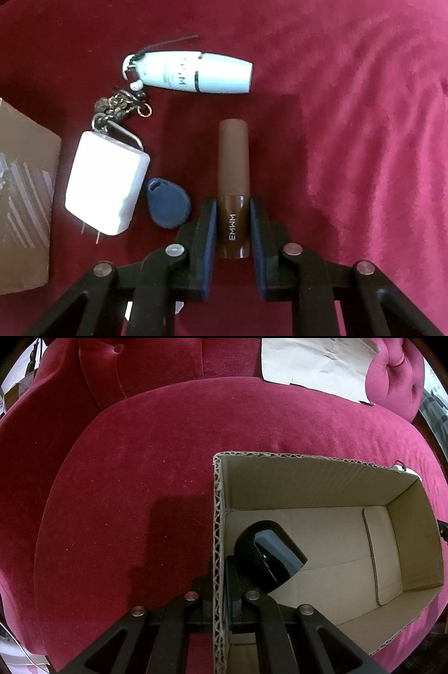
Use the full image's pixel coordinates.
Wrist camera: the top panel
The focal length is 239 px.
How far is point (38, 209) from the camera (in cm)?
11.8
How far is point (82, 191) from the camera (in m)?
0.115
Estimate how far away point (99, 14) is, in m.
0.189
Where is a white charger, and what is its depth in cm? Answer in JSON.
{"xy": [107, 183], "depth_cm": 11.6}
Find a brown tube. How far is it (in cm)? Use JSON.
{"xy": [233, 183], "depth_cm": 11.3}
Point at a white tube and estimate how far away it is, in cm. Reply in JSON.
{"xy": [198, 72], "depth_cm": 13.8}
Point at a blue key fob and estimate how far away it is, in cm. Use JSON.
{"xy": [169, 203], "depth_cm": 13.5}
